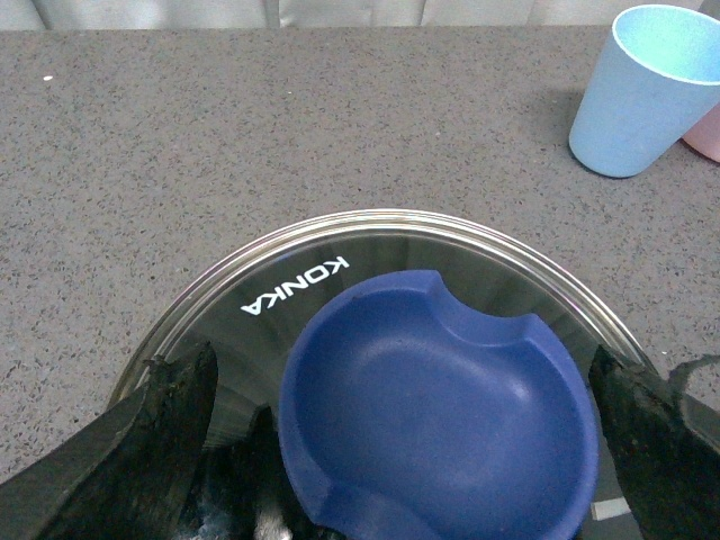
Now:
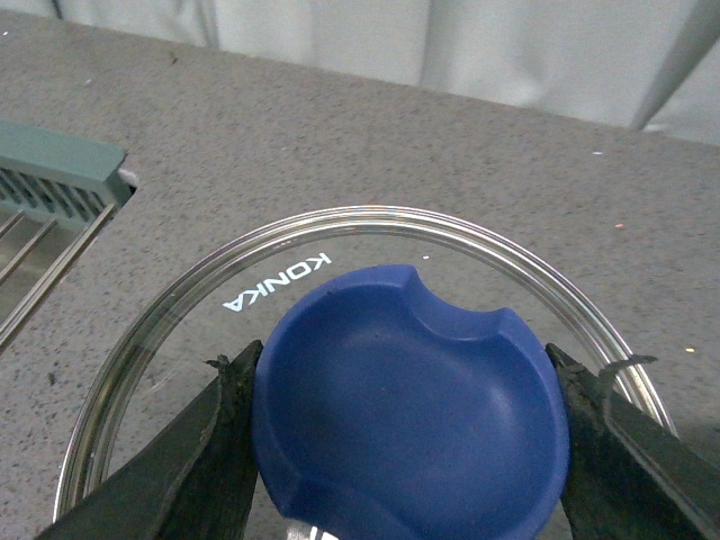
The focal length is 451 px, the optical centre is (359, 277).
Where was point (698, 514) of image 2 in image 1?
on the gripper
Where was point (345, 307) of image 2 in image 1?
moved
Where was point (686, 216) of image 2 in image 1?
[303, 97]
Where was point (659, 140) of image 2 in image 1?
[287, 33]
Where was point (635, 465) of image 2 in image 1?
on the gripper
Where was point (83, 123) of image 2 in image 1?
out of view
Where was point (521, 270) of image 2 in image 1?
moved
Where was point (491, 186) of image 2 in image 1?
[107, 113]
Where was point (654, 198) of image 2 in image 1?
[274, 88]
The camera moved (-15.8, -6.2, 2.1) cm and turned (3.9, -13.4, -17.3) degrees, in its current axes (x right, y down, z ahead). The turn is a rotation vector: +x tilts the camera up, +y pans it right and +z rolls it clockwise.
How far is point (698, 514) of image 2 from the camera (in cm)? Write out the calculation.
Same point in image 1: it moves with the camera, so can't triangulate
Estimated depth ~ 5.9 cm
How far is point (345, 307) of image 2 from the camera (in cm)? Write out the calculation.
Same point in image 1: it moved, so can't triangulate
Estimated depth ~ 9.4 cm
